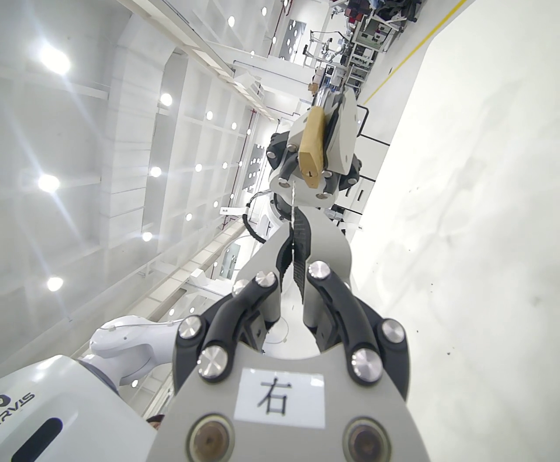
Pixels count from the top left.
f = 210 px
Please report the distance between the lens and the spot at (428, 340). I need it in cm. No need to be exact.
Estimated at 24 centimetres.
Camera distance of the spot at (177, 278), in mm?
Maybe 5413 millimetres.
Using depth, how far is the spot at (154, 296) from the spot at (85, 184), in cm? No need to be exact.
Approximately 300 centimetres.
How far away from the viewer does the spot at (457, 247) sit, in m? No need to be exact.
Approximately 0.24 metres.
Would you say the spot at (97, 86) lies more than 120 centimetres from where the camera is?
yes
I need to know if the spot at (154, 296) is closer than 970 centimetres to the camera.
yes
